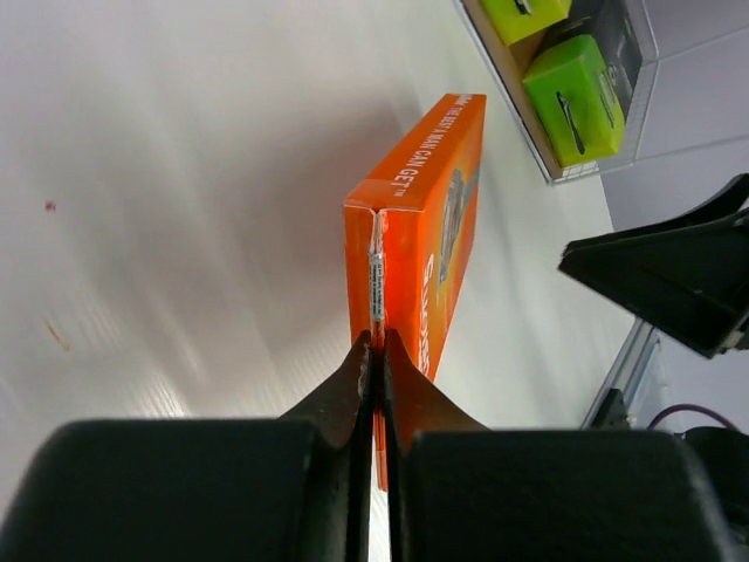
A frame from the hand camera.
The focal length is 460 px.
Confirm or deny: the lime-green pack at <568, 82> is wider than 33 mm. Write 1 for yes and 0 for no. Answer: 1
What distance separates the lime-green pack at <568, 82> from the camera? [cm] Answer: 38.6 cm
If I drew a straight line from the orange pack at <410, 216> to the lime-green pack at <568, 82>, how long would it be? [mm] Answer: 336 mm
